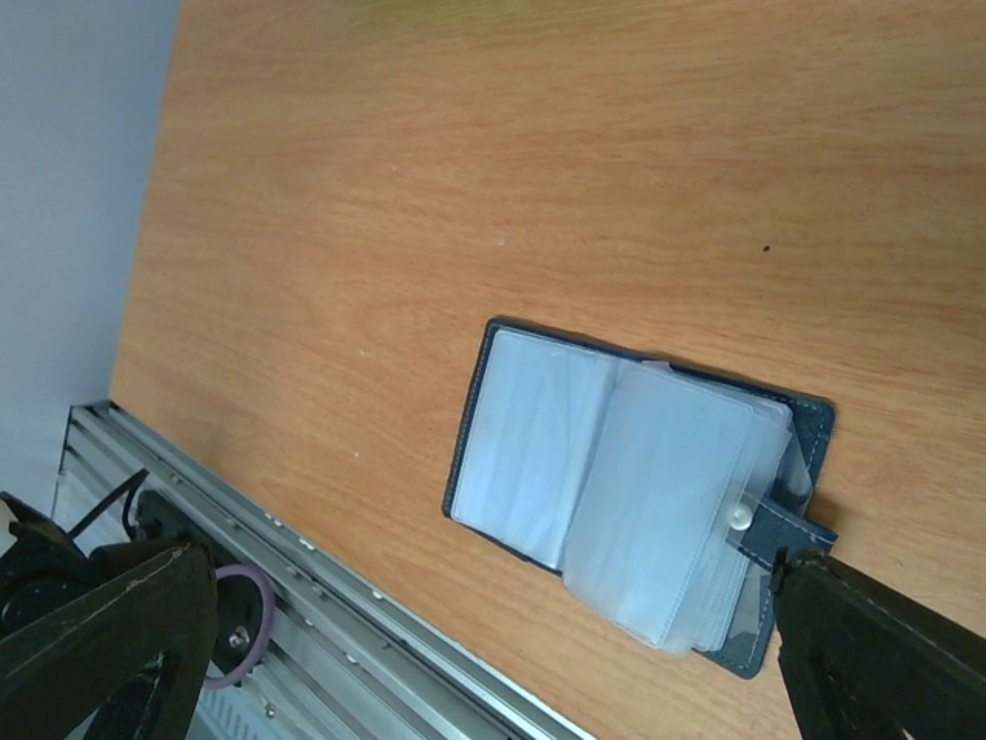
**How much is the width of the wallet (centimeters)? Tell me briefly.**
10.3 cm

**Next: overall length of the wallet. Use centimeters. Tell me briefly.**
Roughly 16.5 cm.

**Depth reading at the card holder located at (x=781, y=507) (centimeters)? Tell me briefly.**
Looks like 20.2 cm.

